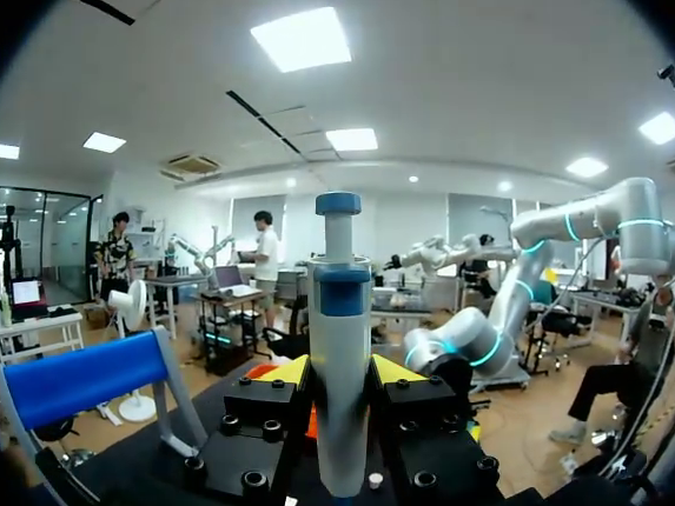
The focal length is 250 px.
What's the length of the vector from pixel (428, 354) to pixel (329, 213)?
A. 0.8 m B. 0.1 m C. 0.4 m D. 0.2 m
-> C. 0.4 m
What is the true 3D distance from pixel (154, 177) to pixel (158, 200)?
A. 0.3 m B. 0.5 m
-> B. 0.5 m
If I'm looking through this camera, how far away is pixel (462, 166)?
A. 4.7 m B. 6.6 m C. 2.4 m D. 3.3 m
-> D. 3.3 m
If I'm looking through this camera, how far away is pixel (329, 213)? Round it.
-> 0.1 m
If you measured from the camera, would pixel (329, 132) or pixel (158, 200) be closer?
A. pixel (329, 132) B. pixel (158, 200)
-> A. pixel (329, 132)
